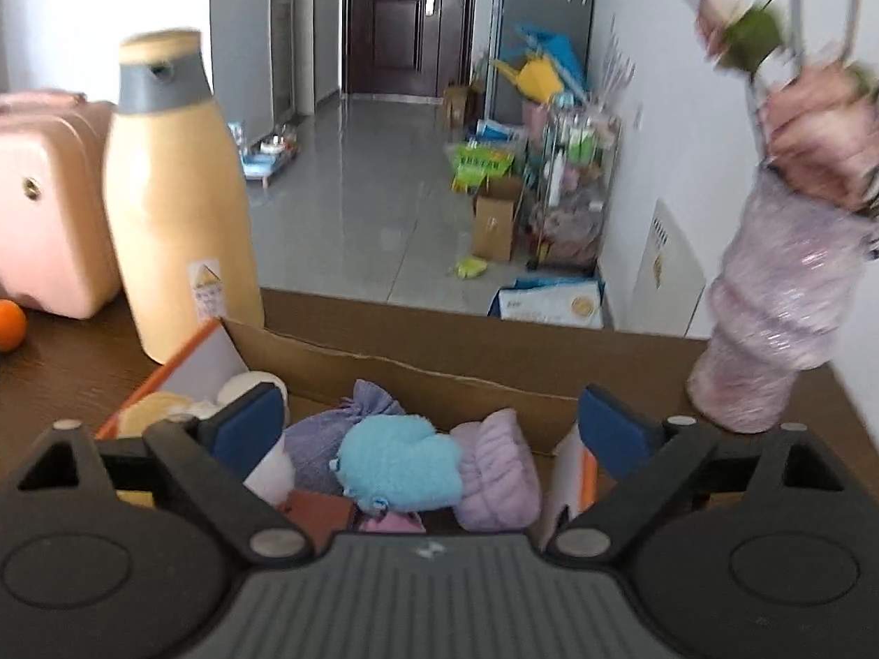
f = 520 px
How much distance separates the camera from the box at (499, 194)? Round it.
Approximately 86 inches
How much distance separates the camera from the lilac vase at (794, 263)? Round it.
Approximately 13 inches
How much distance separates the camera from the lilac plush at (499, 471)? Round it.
Approximately 13 inches
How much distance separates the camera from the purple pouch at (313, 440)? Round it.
Approximately 14 inches
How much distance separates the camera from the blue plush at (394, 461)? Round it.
Approximately 13 inches
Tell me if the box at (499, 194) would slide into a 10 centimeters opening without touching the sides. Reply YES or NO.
NO
